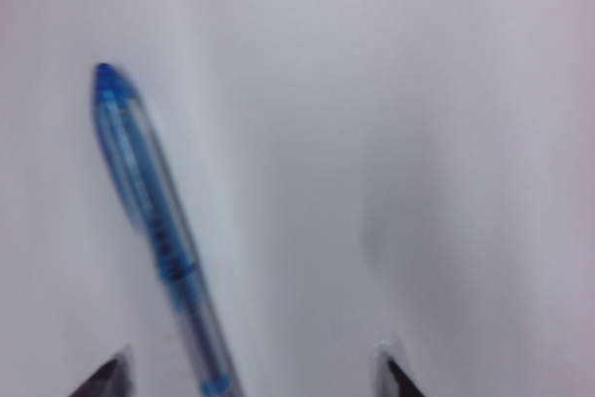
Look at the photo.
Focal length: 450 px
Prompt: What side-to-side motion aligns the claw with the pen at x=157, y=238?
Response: Left: 0.032 m

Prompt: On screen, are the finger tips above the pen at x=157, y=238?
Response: No

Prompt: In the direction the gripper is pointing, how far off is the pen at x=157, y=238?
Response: ~0.048 m

